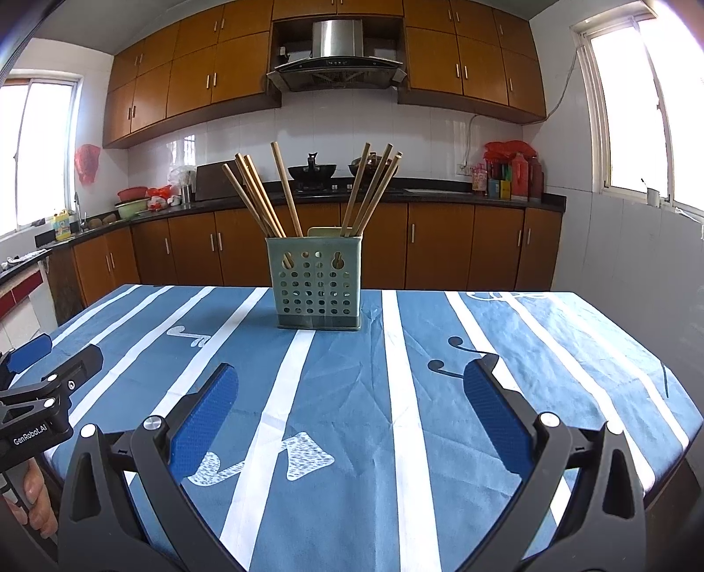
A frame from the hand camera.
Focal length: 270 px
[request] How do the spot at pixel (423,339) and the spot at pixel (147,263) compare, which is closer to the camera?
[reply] the spot at pixel (423,339)
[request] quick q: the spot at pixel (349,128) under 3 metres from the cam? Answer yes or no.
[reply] yes
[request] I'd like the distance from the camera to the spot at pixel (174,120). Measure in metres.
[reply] 1.43 metres
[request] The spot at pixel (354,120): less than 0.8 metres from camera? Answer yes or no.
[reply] no
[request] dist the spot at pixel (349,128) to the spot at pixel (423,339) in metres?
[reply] 1.88 metres
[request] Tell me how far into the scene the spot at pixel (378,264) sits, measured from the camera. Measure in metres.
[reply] 1.58 metres
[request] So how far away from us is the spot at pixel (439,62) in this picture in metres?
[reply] 1.27 metres
